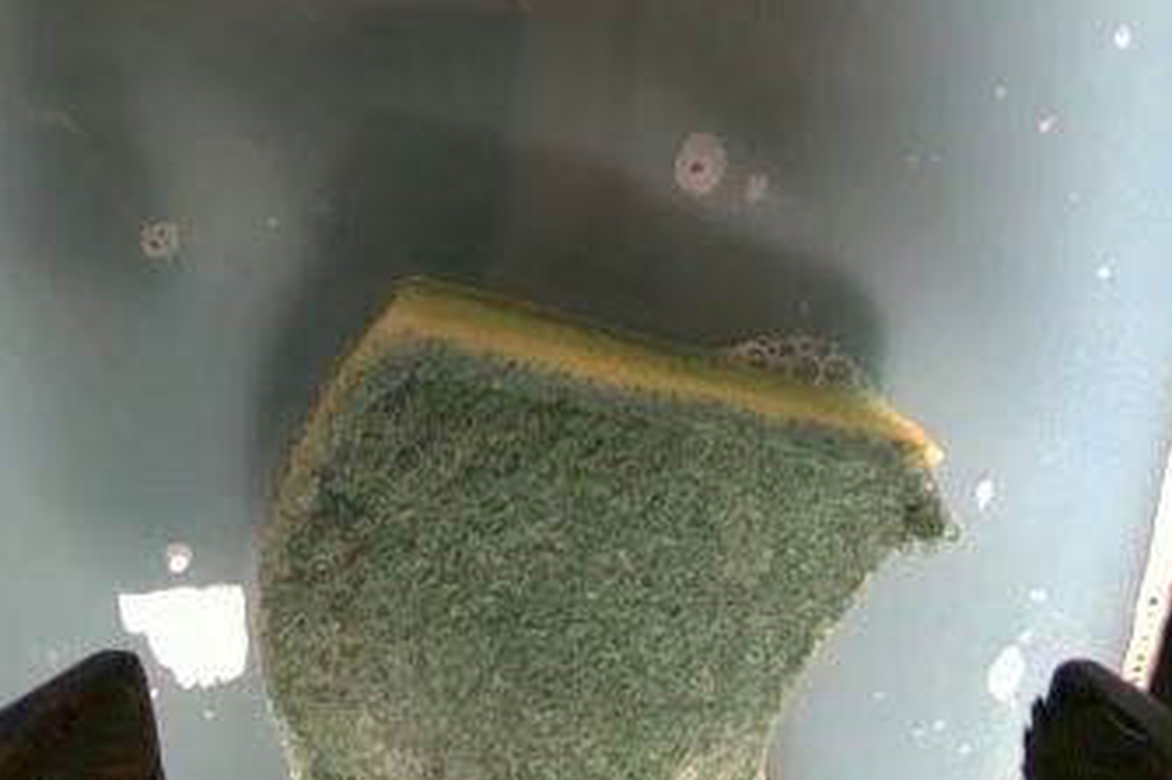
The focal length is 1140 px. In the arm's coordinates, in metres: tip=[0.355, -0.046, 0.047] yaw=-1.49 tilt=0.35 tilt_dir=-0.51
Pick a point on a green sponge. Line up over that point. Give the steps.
Green sponge: pixel (592, 522)
Spot straight below the gripper: (537, 589)
Gap right in the picture: about 0.006 m
Gap up in the picture: about 0.008 m
Picture right, in the arm's axes = (cos(yaw), sin(yaw)) = (cos(-1.49), sin(-1.49)) = (0.081, -0.997)
Picture up, in the arm's axes = (-sin(yaw), cos(yaw)) = (0.997, 0.081)
Move = gap right * picture right + gap up * picture up = 0.006 * (0.081, -0.997) + 0.008 * (0.997, 0.081) = (0.008, -0.005) m
Target = tip + move = (0.355, -0.046) + (0.008, -0.005) = (0.363, -0.051) m
Length of the move = sqrt(0.008^2 + (-0.005)^2) = 0.009 m
Lined up before moving (within 0.02 m)? 0.009 < 0.02, so yes
